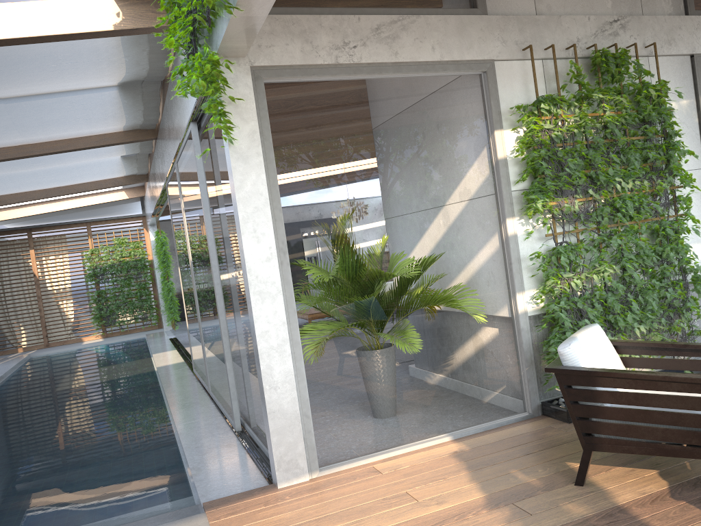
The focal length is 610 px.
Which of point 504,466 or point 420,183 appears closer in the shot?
point 504,466

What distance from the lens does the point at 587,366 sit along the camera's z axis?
326cm

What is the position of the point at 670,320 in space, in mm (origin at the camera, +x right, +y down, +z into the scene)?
(2538, 453, 4814)

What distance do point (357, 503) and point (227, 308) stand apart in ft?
8.05

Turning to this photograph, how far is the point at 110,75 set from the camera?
6.07 m

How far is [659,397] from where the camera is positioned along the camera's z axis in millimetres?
2985

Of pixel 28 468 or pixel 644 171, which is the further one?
pixel 28 468

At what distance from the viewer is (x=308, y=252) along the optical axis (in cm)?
397

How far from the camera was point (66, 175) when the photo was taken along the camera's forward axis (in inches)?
440

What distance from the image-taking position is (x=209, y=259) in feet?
17.7

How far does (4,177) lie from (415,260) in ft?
30.0

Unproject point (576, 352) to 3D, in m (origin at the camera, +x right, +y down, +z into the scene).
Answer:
(1.21, 0.48, 3.27)

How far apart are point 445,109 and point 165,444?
12.4ft

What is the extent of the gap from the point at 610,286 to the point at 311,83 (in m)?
2.70

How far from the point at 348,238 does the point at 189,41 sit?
5.31ft

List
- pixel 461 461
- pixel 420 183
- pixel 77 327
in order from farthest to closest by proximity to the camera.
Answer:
pixel 77 327 → pixel 420 183 → pixel 461 461

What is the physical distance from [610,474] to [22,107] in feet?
22.5

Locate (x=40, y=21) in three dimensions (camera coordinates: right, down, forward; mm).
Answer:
(-2336, -1820, 4579)

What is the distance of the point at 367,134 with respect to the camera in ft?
13.6

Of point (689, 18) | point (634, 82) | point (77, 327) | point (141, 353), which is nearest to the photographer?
point (634, 82)

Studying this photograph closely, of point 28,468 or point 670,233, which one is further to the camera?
point 28,468

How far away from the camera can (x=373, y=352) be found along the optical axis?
13.5ft

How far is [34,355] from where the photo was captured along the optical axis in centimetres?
1455
